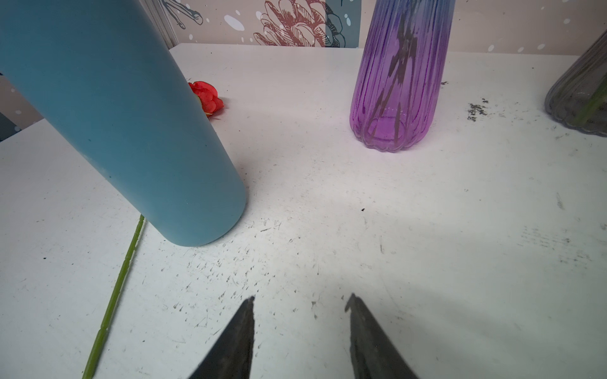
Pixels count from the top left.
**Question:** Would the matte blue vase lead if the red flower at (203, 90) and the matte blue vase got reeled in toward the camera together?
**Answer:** yes

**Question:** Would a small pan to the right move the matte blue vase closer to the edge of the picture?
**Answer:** yes

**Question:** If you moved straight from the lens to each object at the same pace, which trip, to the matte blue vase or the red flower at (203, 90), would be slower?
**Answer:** the red flower

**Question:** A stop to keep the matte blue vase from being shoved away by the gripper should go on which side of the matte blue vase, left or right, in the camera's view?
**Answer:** left

